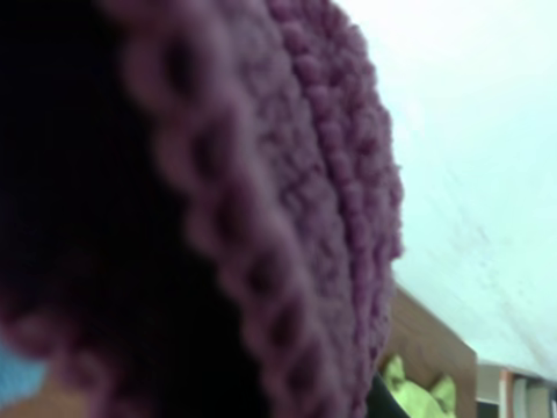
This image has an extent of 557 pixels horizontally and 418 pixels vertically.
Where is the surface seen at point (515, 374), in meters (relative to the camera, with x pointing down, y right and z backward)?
(0.541, 0.773, -1.147)

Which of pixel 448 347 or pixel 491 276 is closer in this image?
pixel 491 276

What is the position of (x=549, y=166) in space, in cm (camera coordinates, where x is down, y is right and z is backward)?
(-4.1, 25.9, -33.4)

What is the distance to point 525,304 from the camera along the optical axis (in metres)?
0.638

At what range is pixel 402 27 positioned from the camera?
259 mm

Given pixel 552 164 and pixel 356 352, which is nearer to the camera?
pixel 356 352

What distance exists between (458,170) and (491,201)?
7.2cm

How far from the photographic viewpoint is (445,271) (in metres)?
0.583

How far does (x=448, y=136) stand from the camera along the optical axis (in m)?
0.335

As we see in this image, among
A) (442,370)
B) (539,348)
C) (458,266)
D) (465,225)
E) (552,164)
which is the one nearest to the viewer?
(552,164)

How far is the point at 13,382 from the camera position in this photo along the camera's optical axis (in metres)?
0.164

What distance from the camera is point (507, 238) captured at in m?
0.460

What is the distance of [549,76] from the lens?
25.8cm

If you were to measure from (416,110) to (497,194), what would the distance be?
154mm

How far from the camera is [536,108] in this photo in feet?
0.934

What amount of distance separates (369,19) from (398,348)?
0.501 metres

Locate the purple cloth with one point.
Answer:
[232, 209]

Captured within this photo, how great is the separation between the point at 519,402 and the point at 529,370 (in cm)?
12.0
